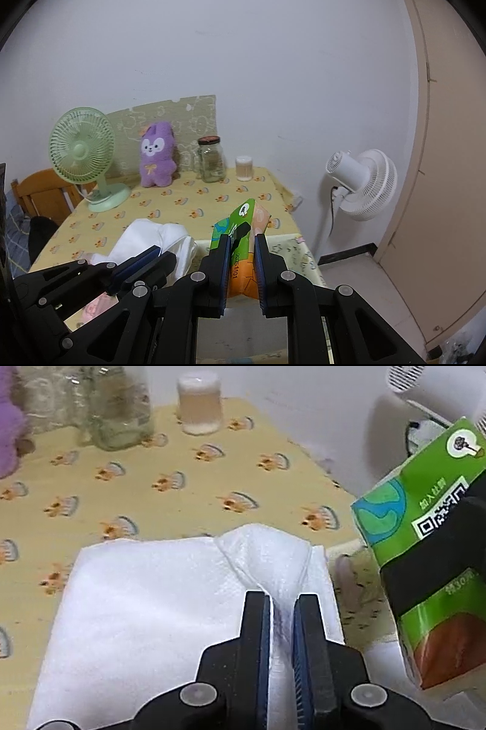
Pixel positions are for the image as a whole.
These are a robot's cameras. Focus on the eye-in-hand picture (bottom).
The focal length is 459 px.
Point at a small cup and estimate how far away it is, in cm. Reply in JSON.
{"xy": [200, 403], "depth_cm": 56.2}
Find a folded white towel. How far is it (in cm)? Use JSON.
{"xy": [151, 622], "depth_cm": 12.6}
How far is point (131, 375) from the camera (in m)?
0.51
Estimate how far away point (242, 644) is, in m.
0.10
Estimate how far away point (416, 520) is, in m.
0.14
